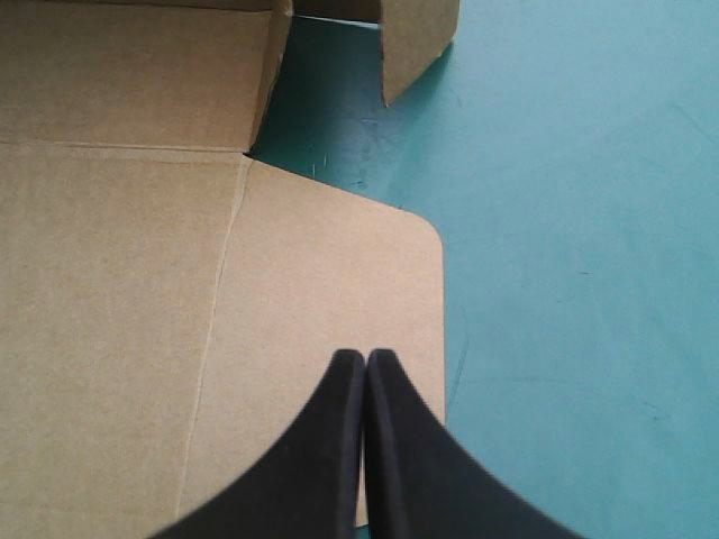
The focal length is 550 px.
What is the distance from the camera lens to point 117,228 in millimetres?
256

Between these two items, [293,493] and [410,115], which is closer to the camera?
[293,493]

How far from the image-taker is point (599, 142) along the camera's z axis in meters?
0.274

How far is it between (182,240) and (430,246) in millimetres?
113

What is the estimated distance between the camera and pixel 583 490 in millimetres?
207

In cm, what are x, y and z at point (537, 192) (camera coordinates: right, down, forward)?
(8.4, -2.4, 26.2)

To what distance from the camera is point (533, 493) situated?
0.678 feet

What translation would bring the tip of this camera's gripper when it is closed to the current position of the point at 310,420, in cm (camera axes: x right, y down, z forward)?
(-0.9, -0.4, -3.4)

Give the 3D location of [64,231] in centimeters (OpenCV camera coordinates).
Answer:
(-13.4, -0.5, 25.6)

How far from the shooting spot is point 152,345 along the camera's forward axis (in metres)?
0.233

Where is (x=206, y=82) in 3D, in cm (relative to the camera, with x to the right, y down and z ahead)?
(-8.0, -8.4, 29.2)

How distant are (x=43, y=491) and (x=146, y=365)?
0.057 metres

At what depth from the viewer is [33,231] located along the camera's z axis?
0.840 feet

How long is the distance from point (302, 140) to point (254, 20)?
8.6 centimetres

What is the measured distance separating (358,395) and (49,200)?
225mm

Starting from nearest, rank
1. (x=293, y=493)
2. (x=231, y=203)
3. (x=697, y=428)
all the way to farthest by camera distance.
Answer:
1. (x=293, y=493)
2. (x=697, y=428)
3. (x=231, y=203)

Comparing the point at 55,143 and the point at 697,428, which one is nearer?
the point at 697,428

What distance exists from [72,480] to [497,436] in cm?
16.2

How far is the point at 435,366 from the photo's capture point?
227 millimetres

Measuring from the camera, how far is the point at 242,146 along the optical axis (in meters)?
0.275

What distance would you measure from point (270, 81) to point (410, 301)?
0.446ft

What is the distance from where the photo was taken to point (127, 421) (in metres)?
0.220

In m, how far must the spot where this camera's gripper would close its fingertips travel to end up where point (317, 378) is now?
0.107

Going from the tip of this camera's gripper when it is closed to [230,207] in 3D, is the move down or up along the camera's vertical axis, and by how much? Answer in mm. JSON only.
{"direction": "up", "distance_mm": 49}

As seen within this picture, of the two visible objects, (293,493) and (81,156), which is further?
(81,156)

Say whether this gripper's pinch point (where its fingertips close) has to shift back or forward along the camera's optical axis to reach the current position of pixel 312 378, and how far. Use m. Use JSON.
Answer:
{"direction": "forward", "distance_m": 0.103}

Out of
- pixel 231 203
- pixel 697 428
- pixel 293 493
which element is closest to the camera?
pixel 293 493
